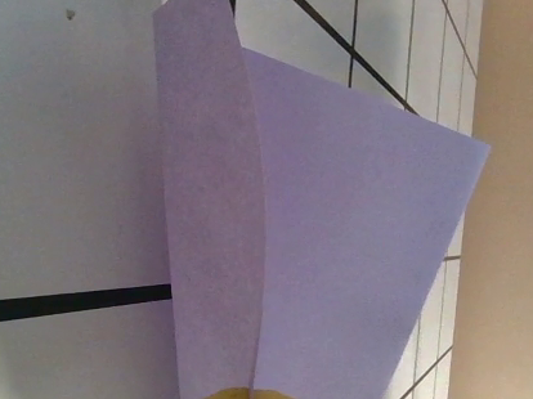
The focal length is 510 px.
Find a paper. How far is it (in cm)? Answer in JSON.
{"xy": [317, 197], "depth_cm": 11.7}
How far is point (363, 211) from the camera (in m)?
0.121
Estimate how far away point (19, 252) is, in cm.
9.3
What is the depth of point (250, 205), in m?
0.100
